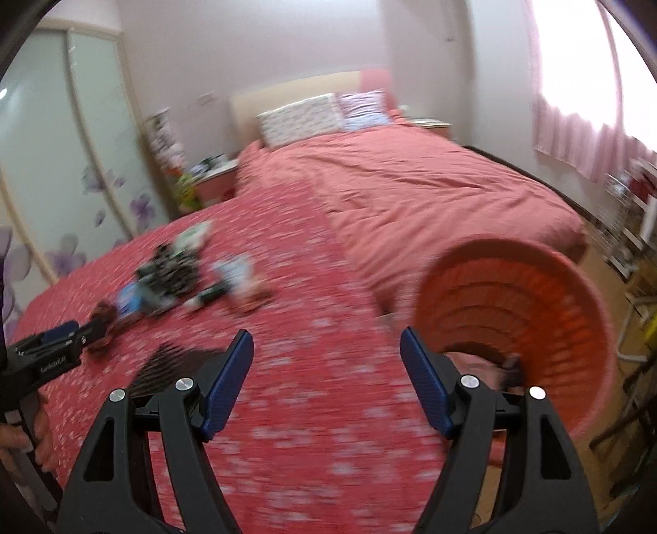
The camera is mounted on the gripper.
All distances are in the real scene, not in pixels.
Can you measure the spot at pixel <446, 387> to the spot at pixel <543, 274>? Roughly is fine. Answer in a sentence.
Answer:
As the crow flies, the spot at pixel <446, 387> to the spot at pixel <543, 274> is 31 centimetres.
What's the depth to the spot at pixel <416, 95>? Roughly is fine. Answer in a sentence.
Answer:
The depth at the spot at pixel <416, 95> is 206 centimetres.
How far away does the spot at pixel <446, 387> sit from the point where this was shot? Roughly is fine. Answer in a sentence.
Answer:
From the lens, the spot at pixel <446, 387> is about 7 centimetres away.
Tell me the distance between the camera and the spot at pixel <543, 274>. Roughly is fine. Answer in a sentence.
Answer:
Looking through the camera, the spot at pixel <543, 274> is about 25 centimetres away.
